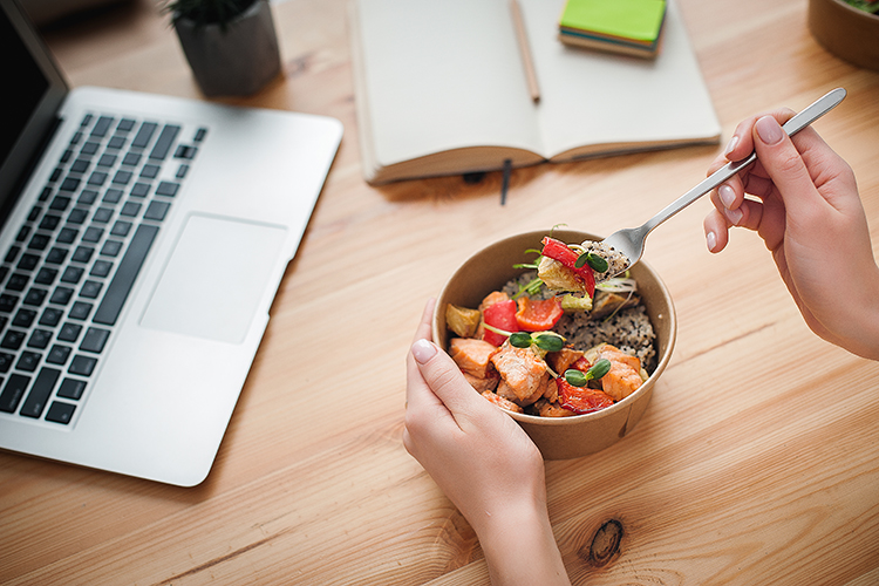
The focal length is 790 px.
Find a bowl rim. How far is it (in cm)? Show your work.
Position in the image: (600, 411)
Edges: (460, 266), (656, 376)
Span in pixels = √((656 − 460)² + (376 − 266)²) = 225 px
Physical span ≈ 13.5 cm
Distance from the camera = focal length × physical span / span in pixels = 790 × 13.5 / 225 = 47.4 cm
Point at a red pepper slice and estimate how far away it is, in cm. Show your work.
Position in the image: (570, 261)
Edges: (544, 237), (594, 285)
Span in pixels = √((594 − 544)² + (285 − 237)²) = 69 px
Physical span ≈ 4.4 cm
Distance from the camera = focal length × physical span / span in pixels = 790 × 4.4 / 69 = 50.4 cm
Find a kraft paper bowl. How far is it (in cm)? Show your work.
Position in the image: (572, 427)
Edges: (481, 251), (635, 424)
Span in pixels = √((635 − 481)² + (424 − 251)²) = 232 px
Physical span ≈ 15.3 cm
Distance from the camera = focal length × physical span / span in pixels = 790 × 15.3 / 232 = 52.1 cm
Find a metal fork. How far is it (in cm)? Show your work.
Position in the image: (640, 233)
Edges: (617, 250), (844, 90)
Span in pixels = √((844 − 617)² + (250 − 90)²) = 278 px
Physical span ≈ 18.1 cm
Distance from the camera = focal length × physical span / span in pixels = 790 × 18.1 / 278 = 51.4 cm
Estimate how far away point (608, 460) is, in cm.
55.1
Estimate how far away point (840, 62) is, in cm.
71.1
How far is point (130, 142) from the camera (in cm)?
67.7
